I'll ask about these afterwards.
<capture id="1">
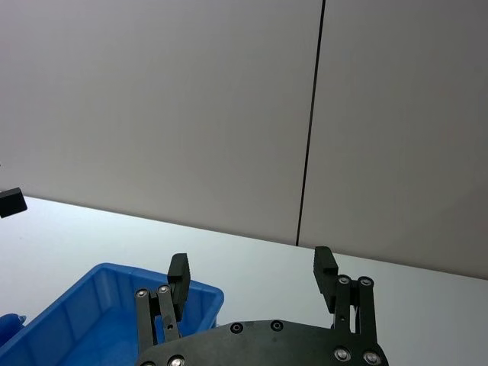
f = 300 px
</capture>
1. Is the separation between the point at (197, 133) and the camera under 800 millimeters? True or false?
true
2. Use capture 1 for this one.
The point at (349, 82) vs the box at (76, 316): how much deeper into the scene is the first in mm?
86
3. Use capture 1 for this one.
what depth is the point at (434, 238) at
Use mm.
483
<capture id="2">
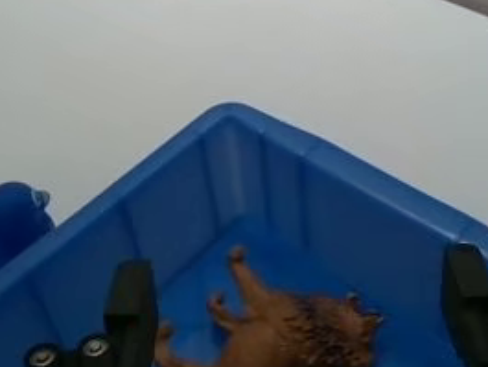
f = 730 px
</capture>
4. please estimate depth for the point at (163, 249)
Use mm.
338
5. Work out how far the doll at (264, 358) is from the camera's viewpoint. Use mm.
293
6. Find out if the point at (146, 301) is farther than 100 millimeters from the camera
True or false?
true
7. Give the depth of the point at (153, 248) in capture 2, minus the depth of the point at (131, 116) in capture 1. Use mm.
-235
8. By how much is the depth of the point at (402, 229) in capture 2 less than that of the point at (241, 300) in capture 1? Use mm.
147
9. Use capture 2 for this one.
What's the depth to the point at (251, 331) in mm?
300
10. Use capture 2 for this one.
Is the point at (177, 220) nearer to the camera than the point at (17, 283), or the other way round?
point at (17, 283)
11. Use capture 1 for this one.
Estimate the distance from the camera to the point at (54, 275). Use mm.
475
